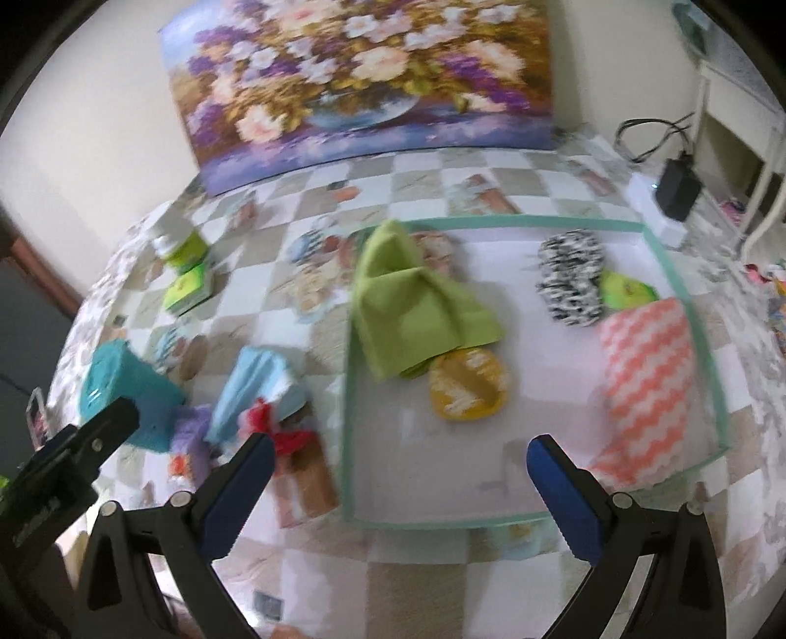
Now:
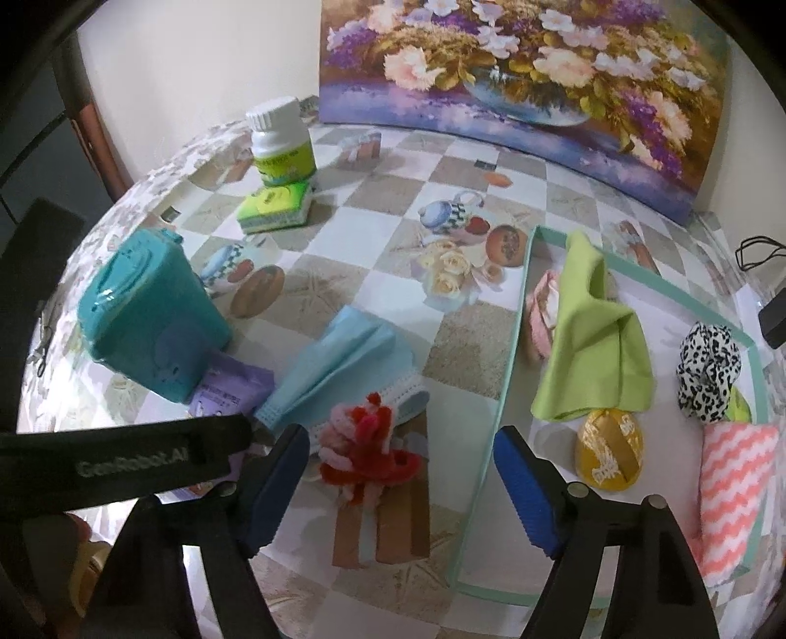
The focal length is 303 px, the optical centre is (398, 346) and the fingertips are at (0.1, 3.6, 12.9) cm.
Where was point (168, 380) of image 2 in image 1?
[152, 437]
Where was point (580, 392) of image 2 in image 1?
[414, 348]
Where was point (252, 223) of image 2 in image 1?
[177, 308]
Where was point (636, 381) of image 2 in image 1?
[475, 318]
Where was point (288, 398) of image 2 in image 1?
[219, 420]
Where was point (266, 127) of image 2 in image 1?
[160, 232]
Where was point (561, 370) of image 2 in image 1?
[382, 339]
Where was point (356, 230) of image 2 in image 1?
[246, 286]
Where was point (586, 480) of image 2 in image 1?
[442, 417]
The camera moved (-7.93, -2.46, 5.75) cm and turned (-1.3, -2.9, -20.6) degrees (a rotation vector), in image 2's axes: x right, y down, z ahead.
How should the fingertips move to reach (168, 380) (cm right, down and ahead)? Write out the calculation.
In image 1: (152, 437)
Lens distortion: too large to triangulate
Estimated depth: about 14.7 cm
Right of the camera: about -14.2 cm
Down from the camera: about 2.1 cm
Offset = (right, down, depth) - fingertips = (-14.2, 2.1, 14.7) - (0.1, 3.6, 12.9) = (-14.3, -1.5, 1.8) cm
If I closed now, would that point be between the fingertips? no
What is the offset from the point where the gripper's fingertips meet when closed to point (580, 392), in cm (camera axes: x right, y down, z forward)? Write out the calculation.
In image 1: (414, 348)
Lens distortion: too large to triangulate
Estimated depth: about 14.0 cm
Right of the camera: about 9.8 cm
Down from the camera: about 2.5 cm
Offset = (right, down, depth) - fingertips = (9.8, 2.5, 14.0) - (0.1, 3.6, 12.9) = (9.7, -1.1, 1.1) cm
If I closed now, would that point be between the fingertips? no
